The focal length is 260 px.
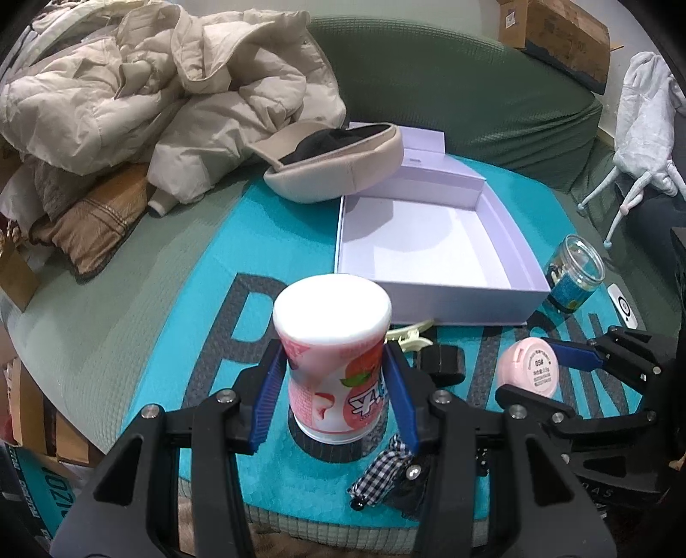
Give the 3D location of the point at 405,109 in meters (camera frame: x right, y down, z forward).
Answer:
(0.157, -0.373, 0.493)

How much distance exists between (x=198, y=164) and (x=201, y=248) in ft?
0.53

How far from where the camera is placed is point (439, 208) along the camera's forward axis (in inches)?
14.68

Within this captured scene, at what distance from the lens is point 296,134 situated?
0.42m

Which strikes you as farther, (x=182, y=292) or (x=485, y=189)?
(x=485, y=189)

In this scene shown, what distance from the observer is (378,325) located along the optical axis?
0.10m

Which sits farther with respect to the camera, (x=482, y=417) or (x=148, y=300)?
(x=148, y=300)

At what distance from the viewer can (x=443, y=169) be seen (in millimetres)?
347

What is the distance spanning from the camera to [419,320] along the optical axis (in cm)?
23.8

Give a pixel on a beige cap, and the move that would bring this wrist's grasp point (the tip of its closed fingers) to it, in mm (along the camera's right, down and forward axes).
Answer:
[339,172], offset (5, -145, 135)

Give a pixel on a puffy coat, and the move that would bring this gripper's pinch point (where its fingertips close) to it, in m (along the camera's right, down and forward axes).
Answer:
(172, 86), offset (-0.293, -0.377, 0.184)

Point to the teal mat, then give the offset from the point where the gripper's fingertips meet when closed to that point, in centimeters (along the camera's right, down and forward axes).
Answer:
(180, 301), offset (-17.4, -0.7, 13.2)

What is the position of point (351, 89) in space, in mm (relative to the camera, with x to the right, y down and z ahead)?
(37, -413, 477)

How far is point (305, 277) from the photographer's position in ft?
0.94

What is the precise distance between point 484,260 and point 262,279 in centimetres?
27.3

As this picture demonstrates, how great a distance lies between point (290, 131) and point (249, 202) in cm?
16.1

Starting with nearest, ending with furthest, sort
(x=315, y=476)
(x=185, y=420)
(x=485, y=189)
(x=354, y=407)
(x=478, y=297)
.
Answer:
(x=185, y=420) < (x=354, y=407) < (x=315, y=476) < (x=478, y=297) < (x=485, y=189)

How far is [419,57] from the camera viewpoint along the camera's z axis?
1.290 ft

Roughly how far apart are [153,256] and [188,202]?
0.12 meters

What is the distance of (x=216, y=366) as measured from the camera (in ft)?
0.70

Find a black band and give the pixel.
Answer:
[442,359]

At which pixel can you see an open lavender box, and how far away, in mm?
(433, 301), 216 mm

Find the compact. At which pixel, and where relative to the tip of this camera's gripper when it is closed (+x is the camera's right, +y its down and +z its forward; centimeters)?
[532,372], offset (12.1, 2.4, -1.0)
